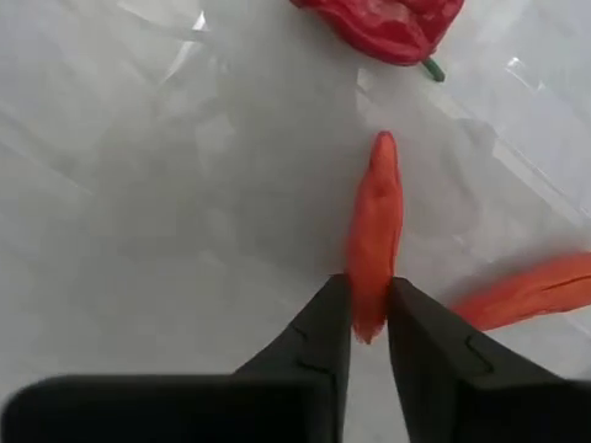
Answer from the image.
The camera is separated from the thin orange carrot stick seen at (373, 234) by 10.0 cm.
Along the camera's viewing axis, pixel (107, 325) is 11.8 cm out.
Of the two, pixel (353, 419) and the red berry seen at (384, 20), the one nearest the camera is the red berry seen at (384, 20).
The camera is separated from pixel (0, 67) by 9.5 cm.
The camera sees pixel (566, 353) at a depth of 12.5 cm.
